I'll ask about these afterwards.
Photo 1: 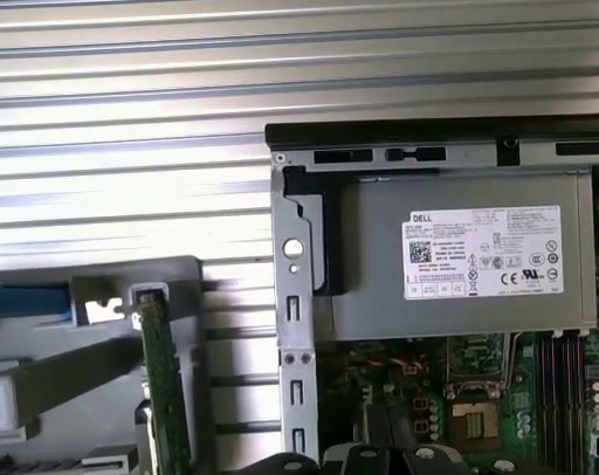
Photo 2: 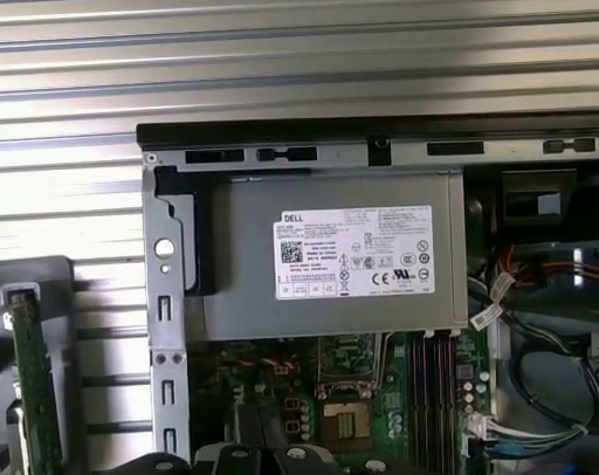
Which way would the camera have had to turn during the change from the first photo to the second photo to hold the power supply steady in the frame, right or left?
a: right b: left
b
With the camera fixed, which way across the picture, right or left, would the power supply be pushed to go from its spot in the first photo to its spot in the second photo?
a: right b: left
b
